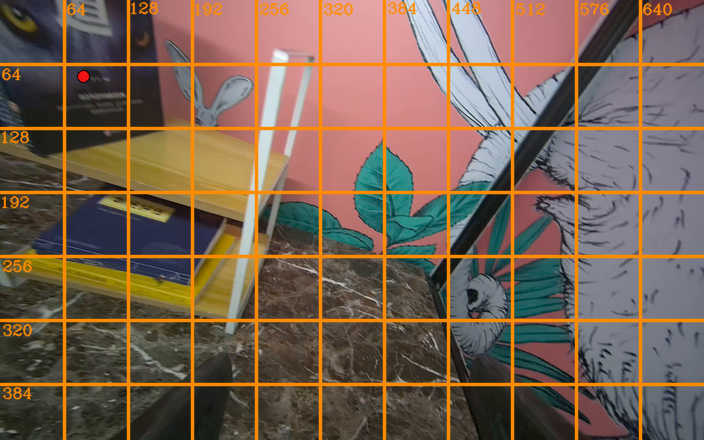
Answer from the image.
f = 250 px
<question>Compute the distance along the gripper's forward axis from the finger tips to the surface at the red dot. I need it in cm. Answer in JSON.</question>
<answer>{"estimate_cm": 22.8}</answer>
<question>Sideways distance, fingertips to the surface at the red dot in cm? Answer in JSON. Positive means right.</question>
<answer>{"right_cm": -26.3}</answer>
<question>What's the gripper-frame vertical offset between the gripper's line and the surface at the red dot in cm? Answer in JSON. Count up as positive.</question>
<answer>{"up_cm": 10.4}</answer>
